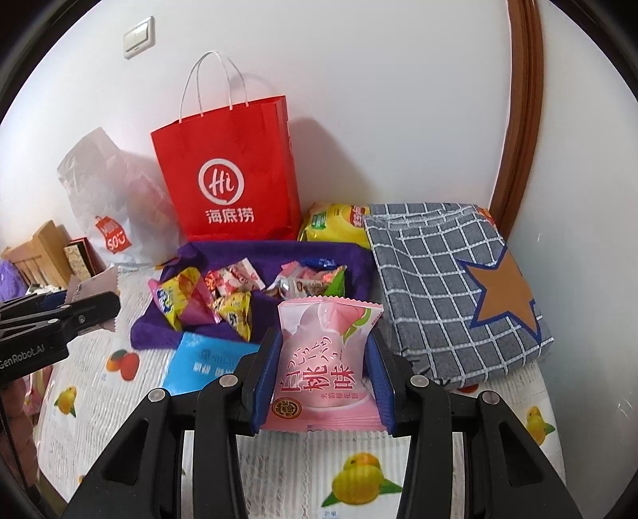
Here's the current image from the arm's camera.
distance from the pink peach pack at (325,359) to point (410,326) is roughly 21.3 centimeters
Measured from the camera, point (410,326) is 27.9 centimeters away.
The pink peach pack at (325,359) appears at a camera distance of 9.5 centimeters.
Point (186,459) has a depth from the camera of 19.3 centimeters.
